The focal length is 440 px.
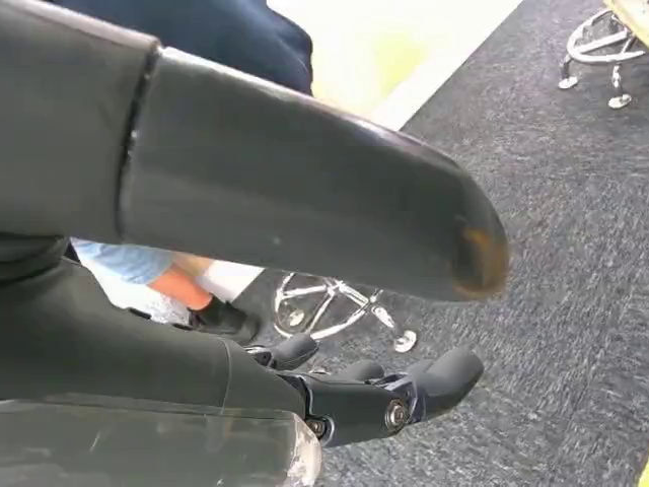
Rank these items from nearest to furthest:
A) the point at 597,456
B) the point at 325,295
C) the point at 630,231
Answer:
the point at 597,456
the point at 630,231
the point at 325,295

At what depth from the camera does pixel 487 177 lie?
112.0cm

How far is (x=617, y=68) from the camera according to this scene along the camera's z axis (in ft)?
3.521

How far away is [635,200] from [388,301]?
0.546 metres

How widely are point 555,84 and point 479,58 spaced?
0.469 meters

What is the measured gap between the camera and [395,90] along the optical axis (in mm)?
1643

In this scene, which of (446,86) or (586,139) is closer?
(586,139)

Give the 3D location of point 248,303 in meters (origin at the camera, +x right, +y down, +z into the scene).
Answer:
(-0.219, 0.179, 1.319)

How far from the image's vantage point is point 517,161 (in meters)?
1.090

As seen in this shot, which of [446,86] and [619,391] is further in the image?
[446,86]

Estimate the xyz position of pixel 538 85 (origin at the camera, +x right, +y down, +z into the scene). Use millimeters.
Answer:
(656, -483, 1286)

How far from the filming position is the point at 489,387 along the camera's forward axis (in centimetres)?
71.7

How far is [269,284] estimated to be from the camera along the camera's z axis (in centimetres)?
133.0

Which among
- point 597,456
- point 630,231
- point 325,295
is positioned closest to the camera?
point 597,456

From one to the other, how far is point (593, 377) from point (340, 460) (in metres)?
0.452

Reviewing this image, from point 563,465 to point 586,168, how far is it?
2.163ft

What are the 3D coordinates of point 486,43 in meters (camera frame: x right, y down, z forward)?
(0.650, -0.804, 1.706)

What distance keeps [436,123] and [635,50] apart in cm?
58.7

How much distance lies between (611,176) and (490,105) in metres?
0.557

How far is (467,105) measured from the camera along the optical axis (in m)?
1.432

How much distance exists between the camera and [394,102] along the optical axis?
5.335 feet

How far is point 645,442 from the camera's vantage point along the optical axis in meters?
0.537

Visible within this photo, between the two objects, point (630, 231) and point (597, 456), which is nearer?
point (597, 456)
